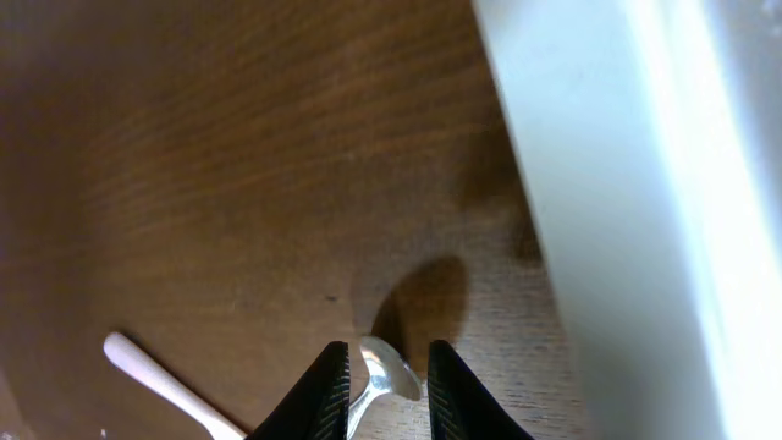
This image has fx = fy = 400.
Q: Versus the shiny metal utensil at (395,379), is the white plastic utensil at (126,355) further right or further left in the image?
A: left
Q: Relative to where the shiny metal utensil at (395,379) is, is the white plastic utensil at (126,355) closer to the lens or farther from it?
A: farther
